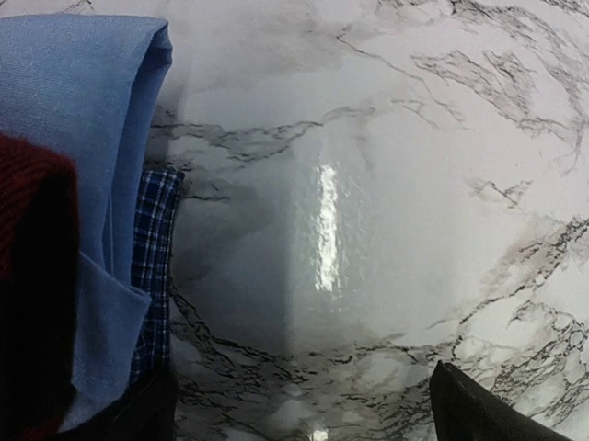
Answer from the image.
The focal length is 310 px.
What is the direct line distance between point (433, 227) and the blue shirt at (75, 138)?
roughly 11.7 cm

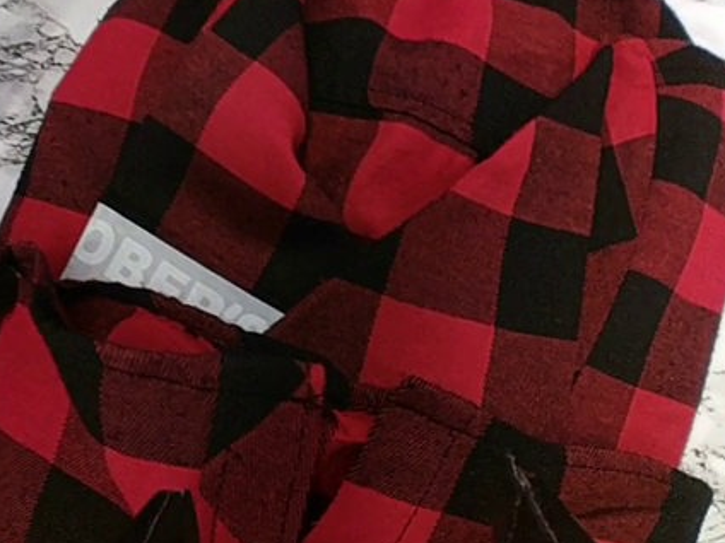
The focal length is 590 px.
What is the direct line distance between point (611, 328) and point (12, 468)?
roughly 20.2 cm

